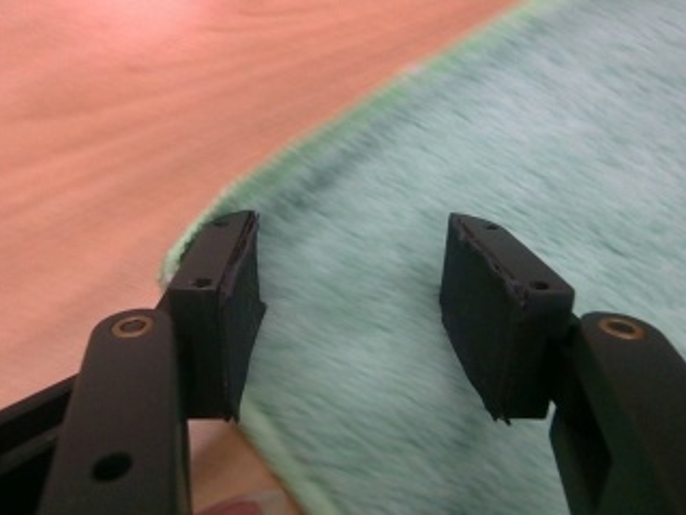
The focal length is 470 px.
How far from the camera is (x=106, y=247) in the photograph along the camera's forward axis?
0.11m

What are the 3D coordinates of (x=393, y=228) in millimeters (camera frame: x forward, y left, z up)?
(107, -11, 7)

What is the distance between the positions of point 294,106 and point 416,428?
91 mm

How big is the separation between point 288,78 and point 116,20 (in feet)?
0.19

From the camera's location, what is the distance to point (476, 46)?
0.14 meters

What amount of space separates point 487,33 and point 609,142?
0.05 meters

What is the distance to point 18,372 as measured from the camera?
3.92 inches

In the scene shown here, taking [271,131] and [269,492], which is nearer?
[269,492]

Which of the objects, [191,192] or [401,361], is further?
[191,192]

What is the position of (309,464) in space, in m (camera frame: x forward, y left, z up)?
(0.086, 0.006, -0.039)

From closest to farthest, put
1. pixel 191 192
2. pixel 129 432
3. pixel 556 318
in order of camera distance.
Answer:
pixel 129 432, pixel 556 318, pixel 191 192

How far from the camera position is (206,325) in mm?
72

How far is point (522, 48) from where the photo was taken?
0.14 m

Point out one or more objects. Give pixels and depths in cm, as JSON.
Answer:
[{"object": "towel", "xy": [554, 170], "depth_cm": 11.9}]

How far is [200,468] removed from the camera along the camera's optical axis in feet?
0.31

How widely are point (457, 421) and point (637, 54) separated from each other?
0.418 ft

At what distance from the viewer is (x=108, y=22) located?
0.452 feet

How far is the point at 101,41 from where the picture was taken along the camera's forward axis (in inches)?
5.31
